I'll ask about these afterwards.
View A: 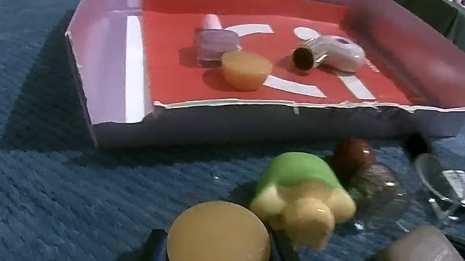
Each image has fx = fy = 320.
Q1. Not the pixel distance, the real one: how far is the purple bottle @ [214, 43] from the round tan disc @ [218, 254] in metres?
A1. 0.181 m

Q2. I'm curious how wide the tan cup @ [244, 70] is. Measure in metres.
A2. 0.035 m

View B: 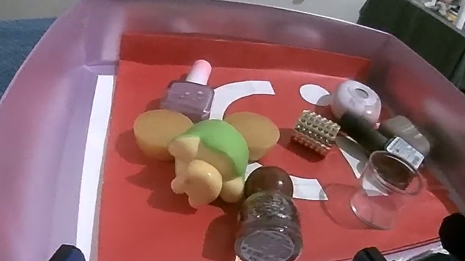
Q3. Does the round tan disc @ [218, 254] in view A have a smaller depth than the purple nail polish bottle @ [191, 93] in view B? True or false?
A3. true

